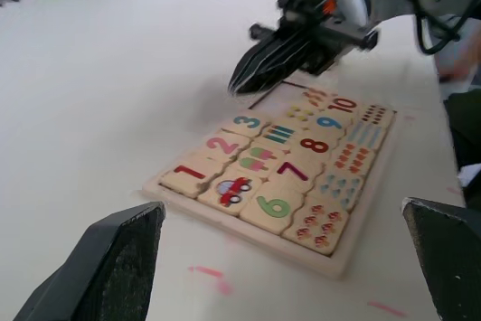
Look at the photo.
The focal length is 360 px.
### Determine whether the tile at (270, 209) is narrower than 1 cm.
no

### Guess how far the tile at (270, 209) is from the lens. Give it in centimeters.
about 21.1 cm

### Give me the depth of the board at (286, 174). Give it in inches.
about 9.3 in

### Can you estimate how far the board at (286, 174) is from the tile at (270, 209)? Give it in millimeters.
about 35 mm

